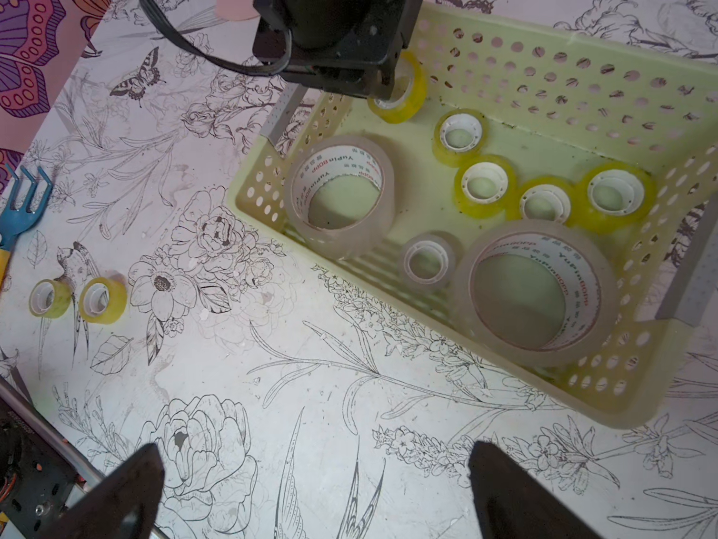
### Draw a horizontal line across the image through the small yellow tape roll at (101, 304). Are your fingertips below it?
Yes.

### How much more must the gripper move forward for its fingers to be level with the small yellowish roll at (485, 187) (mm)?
About 229 millimeters.

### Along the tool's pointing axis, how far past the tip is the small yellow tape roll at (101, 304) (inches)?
Approximately 10.1 inches.

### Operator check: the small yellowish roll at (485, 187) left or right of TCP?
right

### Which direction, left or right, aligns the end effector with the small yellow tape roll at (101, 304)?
The small yellow tape roll at (101, 304)? left.

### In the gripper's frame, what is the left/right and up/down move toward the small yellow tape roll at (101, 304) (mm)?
Move 252 millimeters to the left and 101 millimeters down.

